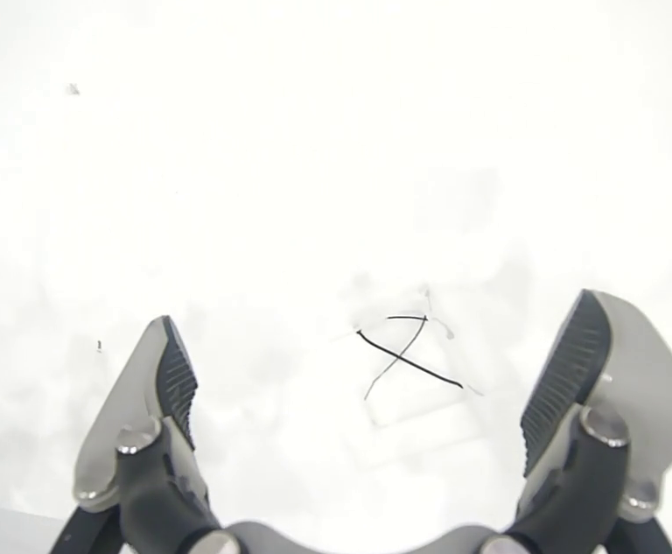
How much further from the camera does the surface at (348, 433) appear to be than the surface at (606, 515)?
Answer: 23.9 centimeters
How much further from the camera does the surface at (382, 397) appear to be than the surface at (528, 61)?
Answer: 7.5 centimeters
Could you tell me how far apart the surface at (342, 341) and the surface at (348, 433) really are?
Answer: 7.7 centimeters
